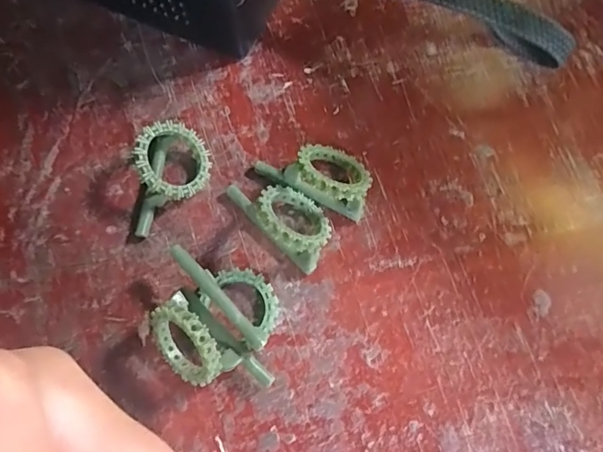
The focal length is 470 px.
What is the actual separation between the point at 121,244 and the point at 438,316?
0.357ft

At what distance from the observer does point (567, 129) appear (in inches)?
6.72

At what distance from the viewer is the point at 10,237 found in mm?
160

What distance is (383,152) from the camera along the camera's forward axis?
16.9cm

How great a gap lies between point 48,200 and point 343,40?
0.409 feet

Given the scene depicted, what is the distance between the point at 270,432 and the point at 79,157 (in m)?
0.116

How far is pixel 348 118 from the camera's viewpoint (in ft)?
0.570

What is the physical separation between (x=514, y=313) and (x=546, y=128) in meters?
0.069

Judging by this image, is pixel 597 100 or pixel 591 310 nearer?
pixel 591 310

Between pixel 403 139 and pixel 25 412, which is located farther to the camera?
pixel 403 139

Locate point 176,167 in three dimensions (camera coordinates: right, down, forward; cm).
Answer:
(-4.5, -2.1, 17.0)

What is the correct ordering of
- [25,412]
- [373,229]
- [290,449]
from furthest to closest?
1. [373,229]
2. [290,449]
3. [25,412]

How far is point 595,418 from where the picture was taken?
0.144 m

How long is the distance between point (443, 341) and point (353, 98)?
92 millimetres

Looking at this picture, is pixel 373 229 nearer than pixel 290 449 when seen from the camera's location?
No

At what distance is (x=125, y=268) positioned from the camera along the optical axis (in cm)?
15.8

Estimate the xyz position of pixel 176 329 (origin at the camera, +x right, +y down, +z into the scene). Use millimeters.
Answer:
(-40, 33, 150)

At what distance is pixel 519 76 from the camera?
0.585 ft

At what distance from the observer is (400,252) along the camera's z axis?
0.523 ft

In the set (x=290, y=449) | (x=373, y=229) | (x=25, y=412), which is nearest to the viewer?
(x=25, y=412)

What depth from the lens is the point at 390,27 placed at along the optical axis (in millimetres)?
186

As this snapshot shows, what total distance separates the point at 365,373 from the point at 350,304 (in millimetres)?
22

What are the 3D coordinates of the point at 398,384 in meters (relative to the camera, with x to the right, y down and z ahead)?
(0.030, 0.050, 0.147)
